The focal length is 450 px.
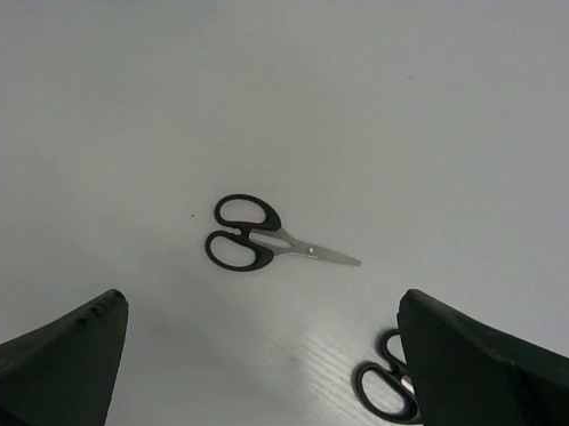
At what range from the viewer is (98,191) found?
0.34m

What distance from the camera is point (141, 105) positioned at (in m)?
0.36

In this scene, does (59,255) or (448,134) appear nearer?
(59,255)

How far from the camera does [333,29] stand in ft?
1.31

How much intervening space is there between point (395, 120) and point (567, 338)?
212mm

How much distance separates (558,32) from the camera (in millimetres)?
415

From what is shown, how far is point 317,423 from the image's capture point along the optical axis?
12.10 inches

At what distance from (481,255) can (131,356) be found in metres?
0.27

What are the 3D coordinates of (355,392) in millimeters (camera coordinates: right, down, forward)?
(51, 127, 314)

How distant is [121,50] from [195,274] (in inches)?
7.94

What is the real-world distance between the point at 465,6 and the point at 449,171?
0.536 ft

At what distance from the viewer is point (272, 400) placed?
309mm

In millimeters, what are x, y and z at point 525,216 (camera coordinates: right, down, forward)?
(191, 3, 362)

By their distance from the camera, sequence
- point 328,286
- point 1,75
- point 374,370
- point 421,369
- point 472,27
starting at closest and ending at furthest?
point 421,369 → point 374,370 → point 328,286 → point 1,75 → point 472,27

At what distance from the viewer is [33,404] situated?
0.280 ft

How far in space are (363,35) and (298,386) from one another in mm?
296

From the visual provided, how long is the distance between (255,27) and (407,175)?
182 millimetres

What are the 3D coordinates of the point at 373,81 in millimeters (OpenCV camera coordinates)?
(75, -111, 387)

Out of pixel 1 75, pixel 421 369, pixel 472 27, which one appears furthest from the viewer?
pixel 472 27

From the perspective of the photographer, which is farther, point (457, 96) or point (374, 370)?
point (457, 96)

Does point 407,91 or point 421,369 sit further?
point 407,91

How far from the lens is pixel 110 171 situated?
347 millimetres

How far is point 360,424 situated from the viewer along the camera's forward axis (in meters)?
0.31
